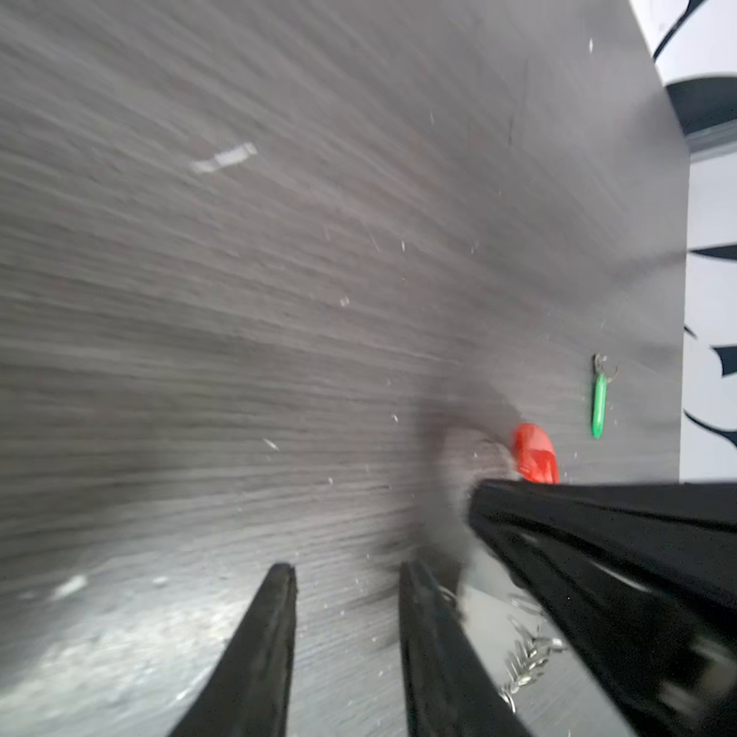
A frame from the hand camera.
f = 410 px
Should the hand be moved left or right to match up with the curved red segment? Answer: Right
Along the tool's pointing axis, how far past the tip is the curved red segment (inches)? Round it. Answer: About 5 inches
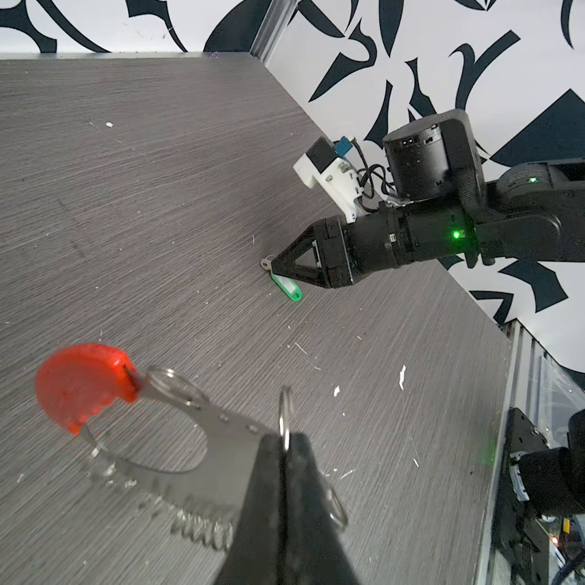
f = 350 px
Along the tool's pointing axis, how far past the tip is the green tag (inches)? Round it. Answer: About 12 inches
